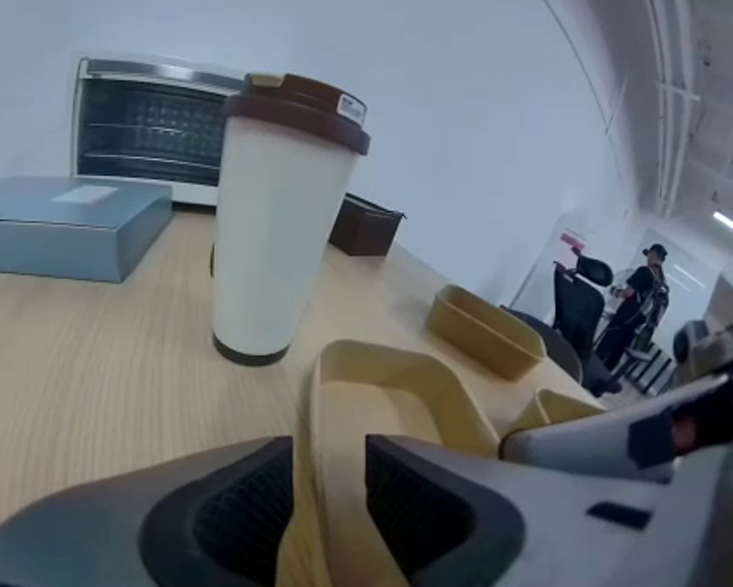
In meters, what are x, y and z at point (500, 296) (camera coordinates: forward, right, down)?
(1.919, 1.015, 0.021)

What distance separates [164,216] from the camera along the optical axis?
0.328 metres

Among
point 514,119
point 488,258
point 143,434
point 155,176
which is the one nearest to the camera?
point 143,434

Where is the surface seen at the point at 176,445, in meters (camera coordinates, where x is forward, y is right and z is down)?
(0.111, -0.105, 0.086)

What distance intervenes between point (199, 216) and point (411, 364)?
454mm

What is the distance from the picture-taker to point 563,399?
23.4cm

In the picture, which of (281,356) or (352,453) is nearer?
(352,453)

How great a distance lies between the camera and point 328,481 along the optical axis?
13.3 cm

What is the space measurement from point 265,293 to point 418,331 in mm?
228

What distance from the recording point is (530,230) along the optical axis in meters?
1.683

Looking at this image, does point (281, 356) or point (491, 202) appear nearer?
point (281, 356)

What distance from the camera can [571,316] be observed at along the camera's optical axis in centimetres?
141.4

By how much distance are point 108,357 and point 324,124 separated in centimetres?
20.7

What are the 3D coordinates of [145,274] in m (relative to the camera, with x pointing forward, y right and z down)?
(0.223, -0.236, -0.023)

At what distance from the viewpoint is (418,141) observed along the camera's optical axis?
907 millimetres

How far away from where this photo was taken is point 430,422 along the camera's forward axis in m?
0.196

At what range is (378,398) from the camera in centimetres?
20.9

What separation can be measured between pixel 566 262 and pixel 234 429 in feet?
7.746

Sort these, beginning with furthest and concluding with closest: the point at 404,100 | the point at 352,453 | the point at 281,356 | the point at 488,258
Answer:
the point at 488,258, the point at 404,100, the point at 281,356, the point at 352,453

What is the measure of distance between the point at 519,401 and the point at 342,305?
24.4 cm

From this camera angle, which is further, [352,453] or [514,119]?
[514,119]

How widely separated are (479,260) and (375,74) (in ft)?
3.754

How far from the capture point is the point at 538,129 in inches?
48.63
